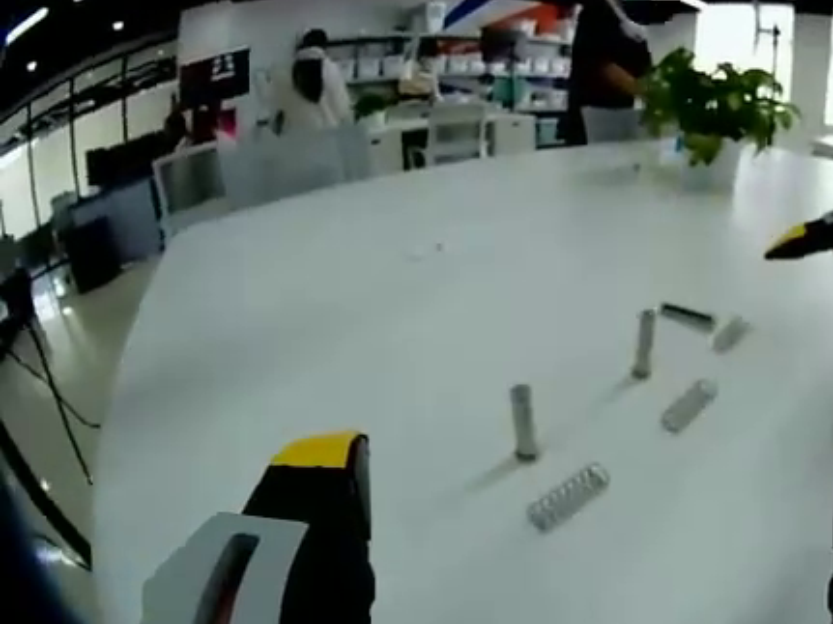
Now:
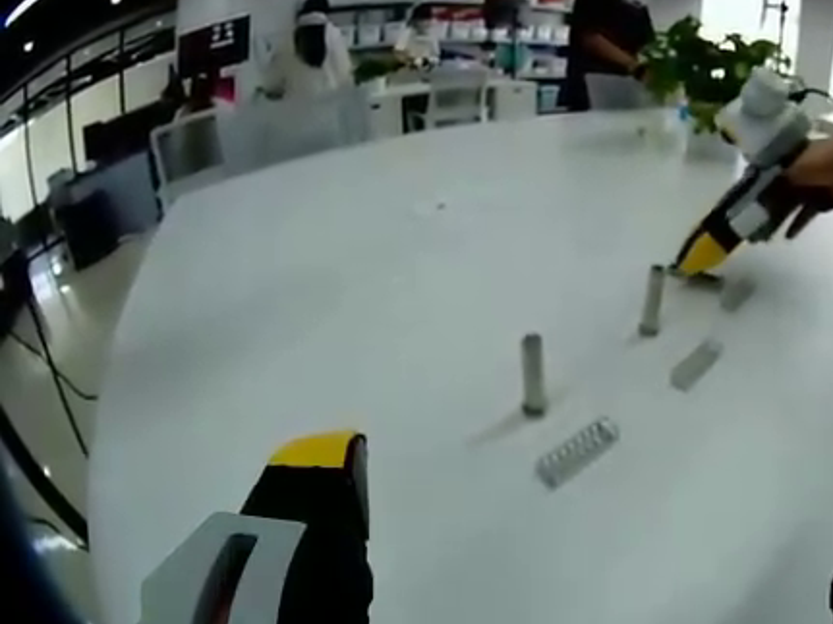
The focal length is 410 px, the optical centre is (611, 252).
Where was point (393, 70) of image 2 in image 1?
[392, 104]
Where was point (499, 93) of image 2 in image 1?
[498, 127]
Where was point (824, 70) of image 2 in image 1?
[819, 92]
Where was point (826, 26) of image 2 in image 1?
[819, 47]
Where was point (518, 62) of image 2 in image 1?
[517, 96]
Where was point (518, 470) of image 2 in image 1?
[510, 516]
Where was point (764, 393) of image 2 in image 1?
[756, 433]
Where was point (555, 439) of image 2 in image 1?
[547, 485]
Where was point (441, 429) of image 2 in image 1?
[436, 474]
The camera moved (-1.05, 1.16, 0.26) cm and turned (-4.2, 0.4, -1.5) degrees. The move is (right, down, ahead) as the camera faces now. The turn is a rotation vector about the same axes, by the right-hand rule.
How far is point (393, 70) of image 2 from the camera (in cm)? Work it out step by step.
Match in image 1: (392, 104)
Lens distortion: too large to triangulate
Depth ≈ 282.6 cm
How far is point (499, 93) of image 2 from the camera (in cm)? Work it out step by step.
Match in image 1: (498, 127)
Lens distortion: too large to triangulate
Depth ≈ 286.6 cm
